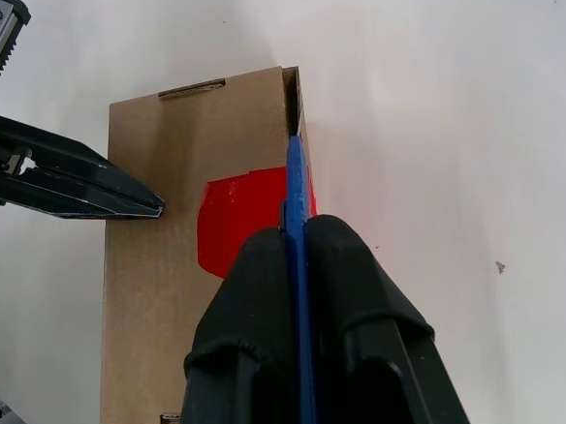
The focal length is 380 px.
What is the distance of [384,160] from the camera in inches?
8.69

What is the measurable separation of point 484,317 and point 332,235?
15.7 centimetres

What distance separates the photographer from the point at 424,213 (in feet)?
0.689

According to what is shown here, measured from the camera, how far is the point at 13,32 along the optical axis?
150 mm

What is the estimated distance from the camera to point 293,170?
0.108 metres

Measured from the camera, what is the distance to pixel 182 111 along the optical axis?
0.171m

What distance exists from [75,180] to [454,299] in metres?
0.186

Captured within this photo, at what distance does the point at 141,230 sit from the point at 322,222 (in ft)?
0.334

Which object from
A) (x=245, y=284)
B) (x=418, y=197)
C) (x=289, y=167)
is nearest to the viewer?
(x=245, y=284)

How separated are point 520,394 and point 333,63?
210 mm

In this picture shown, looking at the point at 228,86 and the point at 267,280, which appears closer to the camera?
the point at 267,280

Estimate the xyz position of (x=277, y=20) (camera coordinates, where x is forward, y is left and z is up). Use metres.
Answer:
(0.261, 0.004, 0.133)

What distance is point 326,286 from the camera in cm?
6.7

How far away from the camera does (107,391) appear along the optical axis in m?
0.145

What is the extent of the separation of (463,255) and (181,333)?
5.80 inches

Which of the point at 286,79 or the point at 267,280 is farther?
the point at 286,79

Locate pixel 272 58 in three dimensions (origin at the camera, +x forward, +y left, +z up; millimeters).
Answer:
(255, 7, 104)

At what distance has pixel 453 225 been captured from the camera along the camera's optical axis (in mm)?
205

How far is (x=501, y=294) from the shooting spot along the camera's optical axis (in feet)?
0.637

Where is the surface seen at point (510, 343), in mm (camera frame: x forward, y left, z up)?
(190, -113, -65)

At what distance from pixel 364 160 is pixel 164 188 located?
118 mm

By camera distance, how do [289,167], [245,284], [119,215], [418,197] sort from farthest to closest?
1. [418,197]
2. [119,215]
3. [289,167]
4. [245,284]

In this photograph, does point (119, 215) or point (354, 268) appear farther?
point (119, 215)
